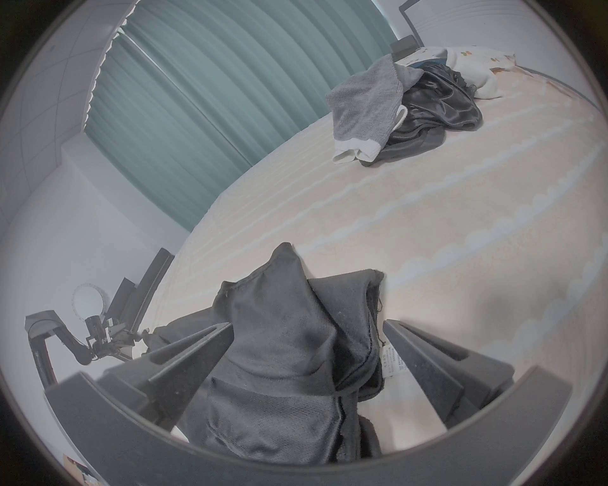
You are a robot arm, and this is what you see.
Input: For this image, is the camera closer to the spot at 277,196 or not, when compared with the spot at 316,260?
Output: No
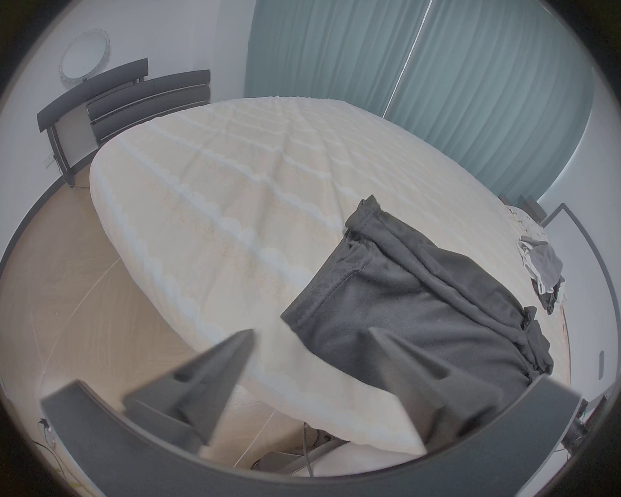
Input: For this image, is the camera closer to the spot at 241,235 or not, when compared with the spot at 414,237?
Output: Yes
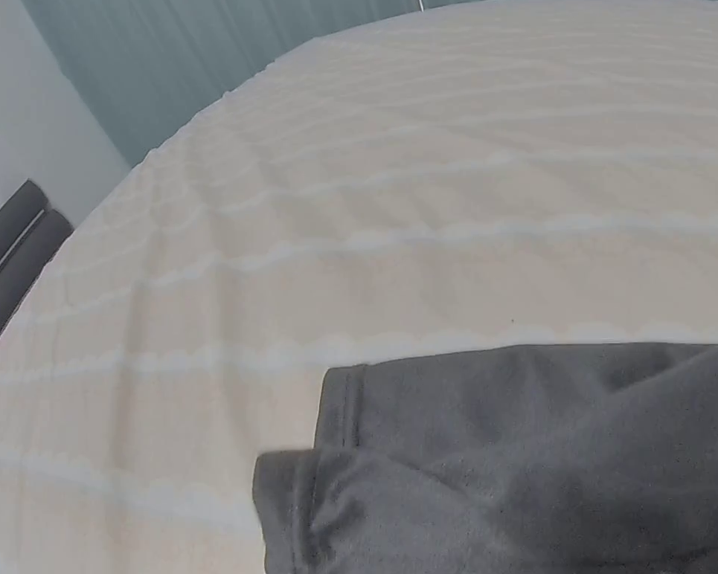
Input: For this image, is the camera closer to the spot at 489,173 or not, when compared with the spot at 559,336?
Output: No
